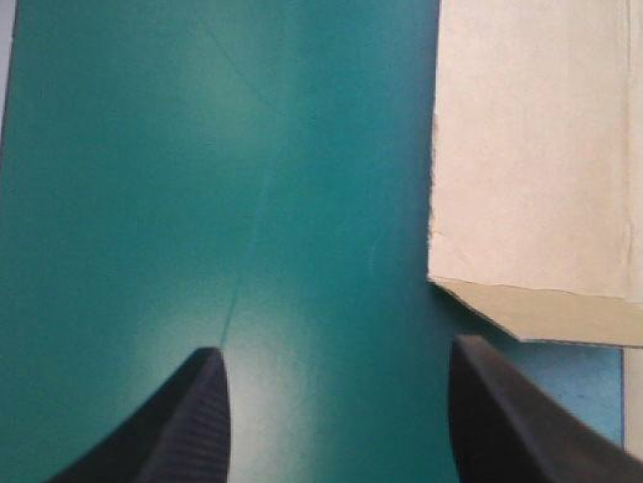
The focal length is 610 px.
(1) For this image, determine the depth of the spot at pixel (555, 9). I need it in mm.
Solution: 337 millimetres
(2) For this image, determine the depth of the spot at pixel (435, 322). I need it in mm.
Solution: 320 millimetres
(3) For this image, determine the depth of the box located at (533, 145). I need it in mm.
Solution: 325 millimetres
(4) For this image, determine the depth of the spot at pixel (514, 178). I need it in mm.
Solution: 324 millimetres
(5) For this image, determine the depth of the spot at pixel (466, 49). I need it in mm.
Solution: 344 millimetres
